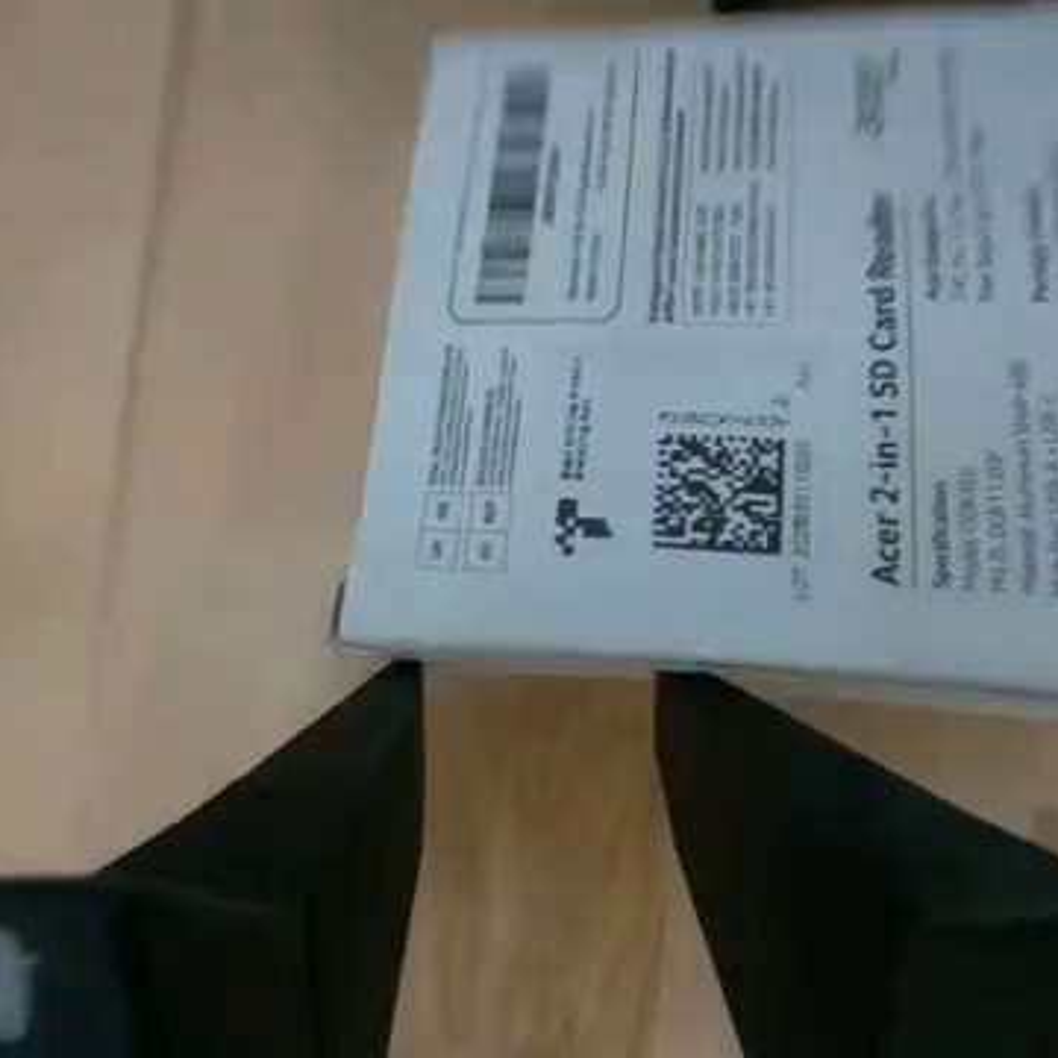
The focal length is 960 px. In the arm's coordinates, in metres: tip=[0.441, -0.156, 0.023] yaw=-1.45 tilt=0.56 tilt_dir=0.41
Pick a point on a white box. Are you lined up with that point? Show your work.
White box: at (903, 351)
Going straight down, the gripper lands at: (570, 706)
Offset right in the picture ≈ 0.039 m
Offset up in the picture ≈ 0.037 m
Picture right, in the arm's axes = (cos(yaw), sin(yaw)) = (cos(-1.45), sin(-1.45)) = (0.121, -0.993)
Picture up, in the arm's axes = (-sin(yaw), cos(yaw)) = (0.993, 0.121)
Move = offset right × picture right + offset up × picture up = 0.039 × (0.121, -0.993) + 0.037 × (0.993, 0.121) = (0.041, -0.034) m
New position = tip + move = (0.441, -0.156) + (0.041, -0.034) = (0.482, -0.190) m
Distance to move = √(0.041² + (-0.034)²) = 0.053 m
Lined up (within 0.02 m)? 0.053 ≥ 0.02, so no
